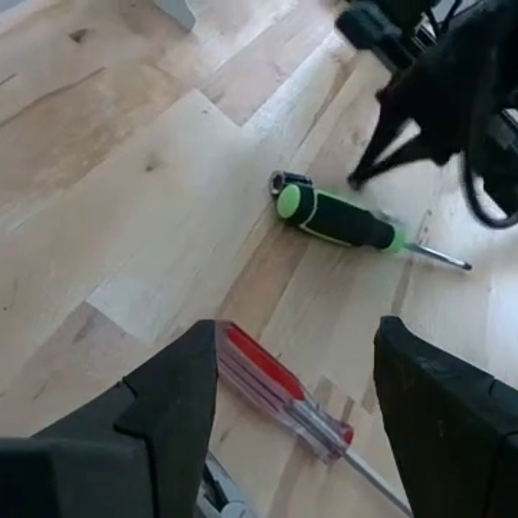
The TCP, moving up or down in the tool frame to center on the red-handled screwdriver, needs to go 7.3 centimetres down.
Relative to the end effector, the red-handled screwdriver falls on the left.
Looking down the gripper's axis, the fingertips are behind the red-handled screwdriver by 10.3 centimetres.
